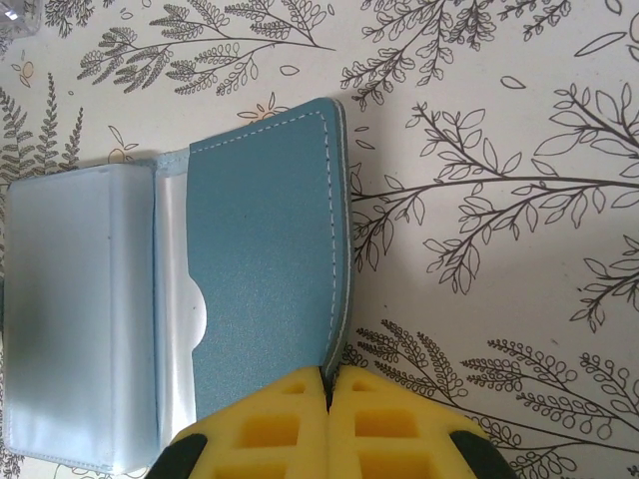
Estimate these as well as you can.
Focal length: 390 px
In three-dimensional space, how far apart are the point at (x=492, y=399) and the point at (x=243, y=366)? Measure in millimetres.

64 millimeters

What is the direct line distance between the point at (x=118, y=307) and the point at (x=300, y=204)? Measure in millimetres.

68 millimeters

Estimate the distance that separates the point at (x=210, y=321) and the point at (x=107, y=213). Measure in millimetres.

49 millimeters

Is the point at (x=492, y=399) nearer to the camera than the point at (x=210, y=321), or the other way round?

the point at (x=492, y=399)

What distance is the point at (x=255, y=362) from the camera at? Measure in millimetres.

106 millimeters

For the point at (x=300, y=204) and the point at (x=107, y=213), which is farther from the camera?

the point at (x=107, y=213)

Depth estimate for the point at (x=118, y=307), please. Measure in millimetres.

119 millimeters

